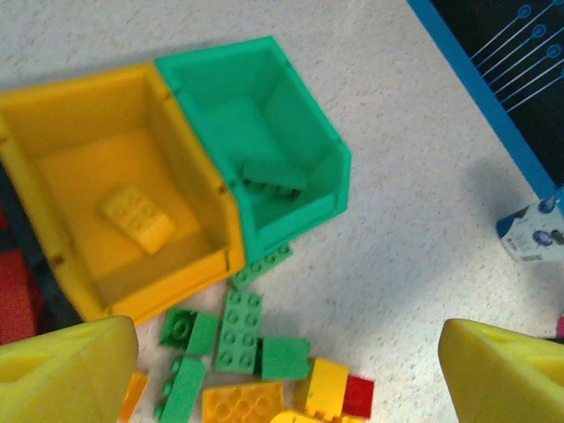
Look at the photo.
Q1. Between saying the yellow rectangular open-top plastic bin seen at x=88, y=110 is on the photo's right and saying it is on the photo's left, which is the mistake, the second or the first?
A1. The first

Q2. To get the yellow rectangular open-top plastic bin seen at x=88, y=110 more centred, should the arm rotate the camera a bit right?
A2. No

